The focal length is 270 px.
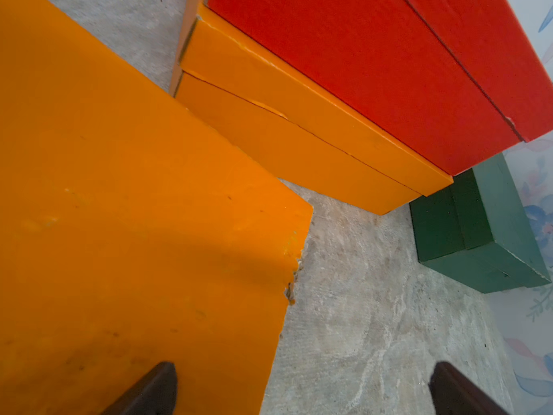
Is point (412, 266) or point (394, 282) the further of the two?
point (412, 266)

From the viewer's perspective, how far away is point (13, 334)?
83 mm

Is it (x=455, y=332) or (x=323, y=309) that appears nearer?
(x=323, y=309)

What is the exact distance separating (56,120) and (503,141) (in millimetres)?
369

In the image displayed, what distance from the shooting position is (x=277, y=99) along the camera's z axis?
0.752ft

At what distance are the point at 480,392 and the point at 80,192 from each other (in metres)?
0.146

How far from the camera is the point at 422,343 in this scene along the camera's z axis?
1.190 feet

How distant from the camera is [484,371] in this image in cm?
42.8

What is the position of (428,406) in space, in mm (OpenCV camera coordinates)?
(200, 245, 323)

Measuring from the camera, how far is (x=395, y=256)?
1.328 feet

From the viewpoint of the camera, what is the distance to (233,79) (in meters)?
0.214

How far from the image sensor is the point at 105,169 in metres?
0.118

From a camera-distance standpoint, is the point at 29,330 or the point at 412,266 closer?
the point at 29,330

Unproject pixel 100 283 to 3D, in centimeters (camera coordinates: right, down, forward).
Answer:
(-6.1, 2.5, 10.1)

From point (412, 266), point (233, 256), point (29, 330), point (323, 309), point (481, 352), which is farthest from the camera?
point (481, 352)

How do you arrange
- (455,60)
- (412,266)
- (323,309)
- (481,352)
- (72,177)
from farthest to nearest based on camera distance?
(481,352) > (412,266) > (323,309) > (455,60) > (72,177)

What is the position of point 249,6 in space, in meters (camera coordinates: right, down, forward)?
(-0.016, -0.120, 0.181)

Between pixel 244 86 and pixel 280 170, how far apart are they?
0.114 metres

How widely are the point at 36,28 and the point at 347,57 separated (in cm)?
17.6

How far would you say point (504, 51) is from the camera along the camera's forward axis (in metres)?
0.192

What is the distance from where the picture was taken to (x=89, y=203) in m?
0.110

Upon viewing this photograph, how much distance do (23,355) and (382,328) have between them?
1.125 ft

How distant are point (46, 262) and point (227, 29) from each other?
0.534 ft
